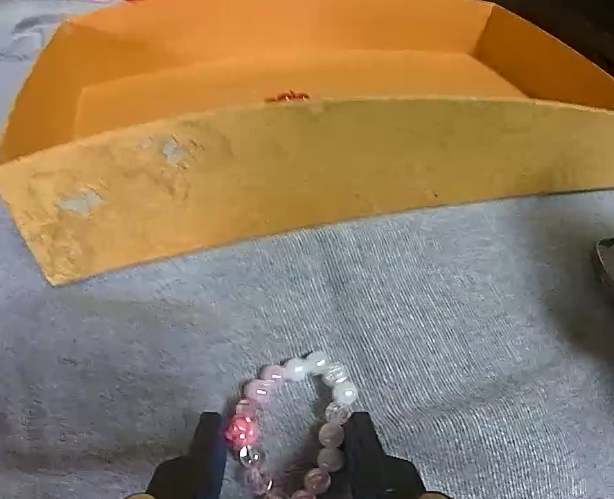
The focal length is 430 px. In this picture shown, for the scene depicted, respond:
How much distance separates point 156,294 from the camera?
0.516ft

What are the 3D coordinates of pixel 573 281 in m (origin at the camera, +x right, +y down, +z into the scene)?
(0.131, 0.011, 0.179)

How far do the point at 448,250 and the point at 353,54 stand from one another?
0.22 meters

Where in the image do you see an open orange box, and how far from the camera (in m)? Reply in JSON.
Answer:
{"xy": [317, 172], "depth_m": 0.159}

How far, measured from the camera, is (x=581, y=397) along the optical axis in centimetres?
13.7

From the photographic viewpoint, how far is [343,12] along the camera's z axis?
0.989 ft

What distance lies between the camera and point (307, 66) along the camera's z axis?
0.30 metres

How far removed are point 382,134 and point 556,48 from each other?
250 millimetres

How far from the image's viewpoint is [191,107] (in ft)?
0.82

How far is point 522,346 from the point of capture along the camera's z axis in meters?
0.15

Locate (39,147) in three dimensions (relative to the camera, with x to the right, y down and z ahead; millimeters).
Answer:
(-123, -53, 167)

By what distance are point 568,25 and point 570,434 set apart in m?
0.89

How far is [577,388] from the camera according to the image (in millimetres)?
140

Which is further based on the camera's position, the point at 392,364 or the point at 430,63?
the point at 430,63

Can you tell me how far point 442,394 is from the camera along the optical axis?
0.14 m

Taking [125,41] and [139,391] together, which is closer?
[139,391]

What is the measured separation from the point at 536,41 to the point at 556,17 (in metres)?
0.62

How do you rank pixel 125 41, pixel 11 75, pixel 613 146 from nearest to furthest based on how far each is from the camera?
pixel 613 146
pixel 125 41
pixel 11 75
